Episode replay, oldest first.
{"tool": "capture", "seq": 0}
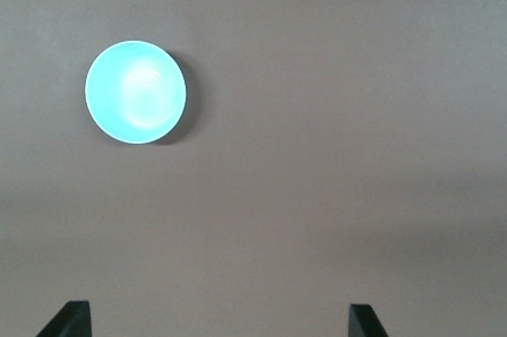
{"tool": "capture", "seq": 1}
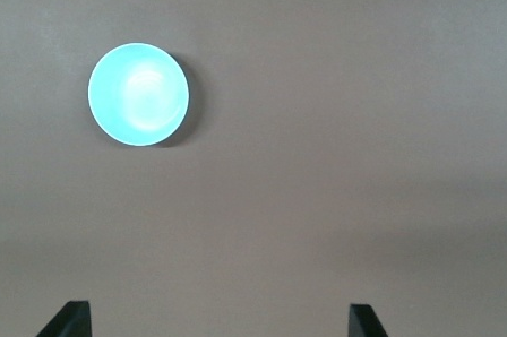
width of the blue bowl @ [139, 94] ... 4.8 in.
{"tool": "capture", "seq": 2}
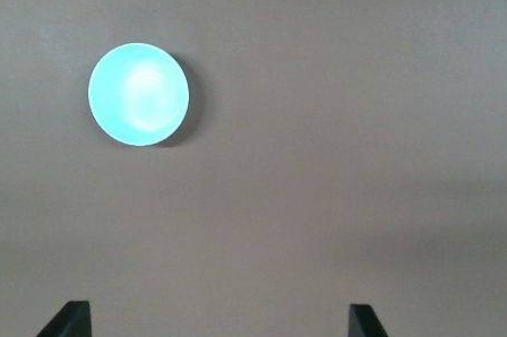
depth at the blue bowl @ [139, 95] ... 21.6 in.
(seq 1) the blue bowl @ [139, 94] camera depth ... 21.6 in.
